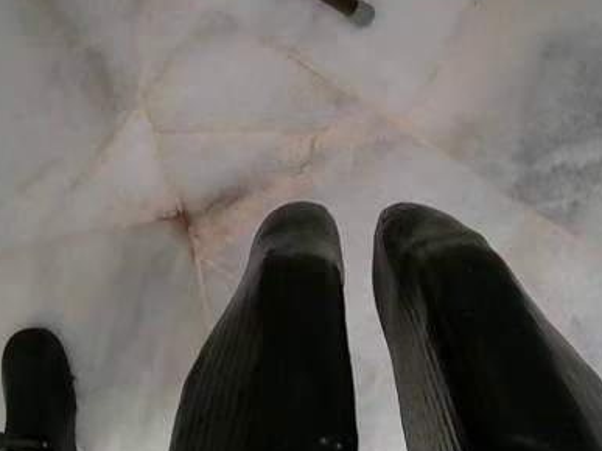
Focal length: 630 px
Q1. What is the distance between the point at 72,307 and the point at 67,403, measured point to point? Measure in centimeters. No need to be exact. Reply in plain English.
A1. The distance is about 10cm.

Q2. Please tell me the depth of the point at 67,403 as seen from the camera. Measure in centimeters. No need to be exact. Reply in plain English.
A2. 65cm or so.

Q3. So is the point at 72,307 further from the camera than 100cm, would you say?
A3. no

